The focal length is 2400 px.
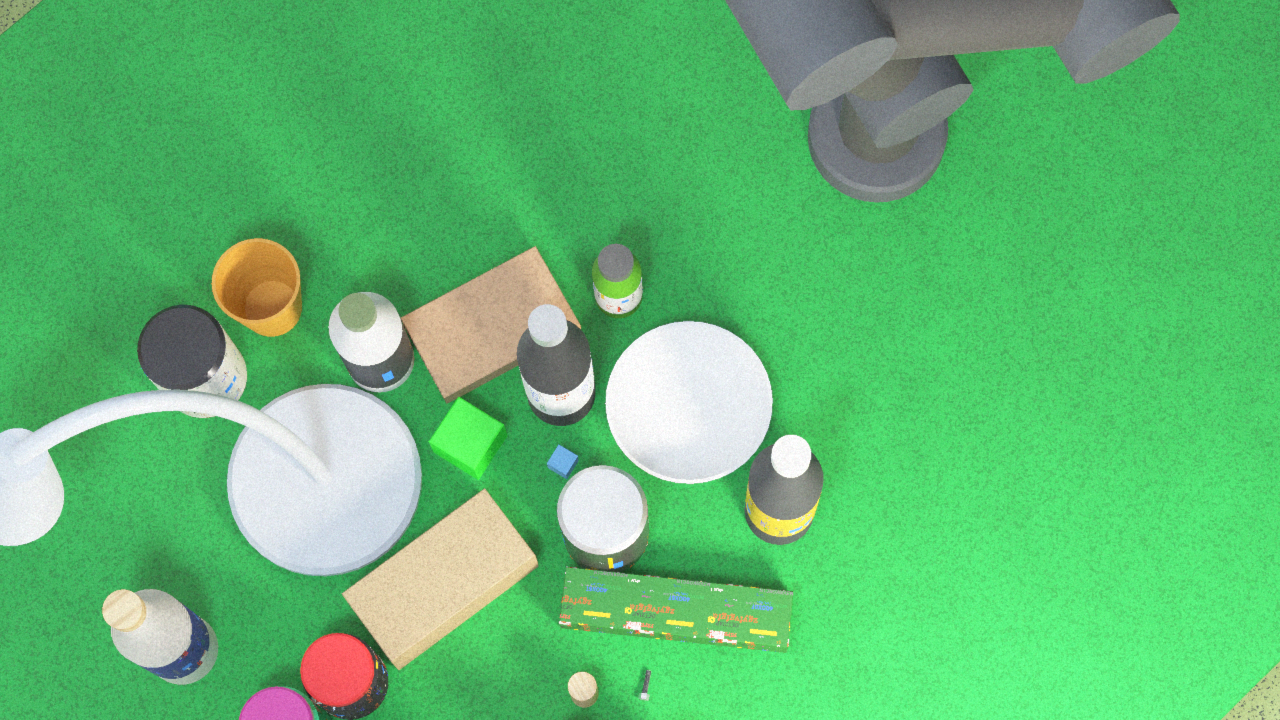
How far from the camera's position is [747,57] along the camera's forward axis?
2.17 meters

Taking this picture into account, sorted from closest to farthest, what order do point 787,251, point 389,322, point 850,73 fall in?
point 850,73 < point 389,322 < point 787,251

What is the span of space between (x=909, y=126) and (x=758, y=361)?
0.24 metres

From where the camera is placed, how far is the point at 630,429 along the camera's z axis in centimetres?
206.9

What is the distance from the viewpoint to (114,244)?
2133 millimetres

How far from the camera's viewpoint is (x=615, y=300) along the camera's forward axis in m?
2.05

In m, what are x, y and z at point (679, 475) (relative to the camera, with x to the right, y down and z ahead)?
(0.034, 0.099, 2.048)

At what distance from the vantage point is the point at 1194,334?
2.10 metres

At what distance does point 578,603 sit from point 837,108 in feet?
1.62

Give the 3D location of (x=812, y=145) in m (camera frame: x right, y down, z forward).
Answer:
(0.152, -0.189, 2.113)

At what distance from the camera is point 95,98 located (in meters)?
2.17

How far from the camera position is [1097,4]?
5.927ft

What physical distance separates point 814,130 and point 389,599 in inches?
21.78

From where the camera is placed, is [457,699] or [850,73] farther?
[457,699]

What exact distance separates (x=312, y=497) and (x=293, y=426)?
2.56 inches

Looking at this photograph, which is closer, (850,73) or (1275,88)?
(850,73)

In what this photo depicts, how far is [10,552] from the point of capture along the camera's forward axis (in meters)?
2.07
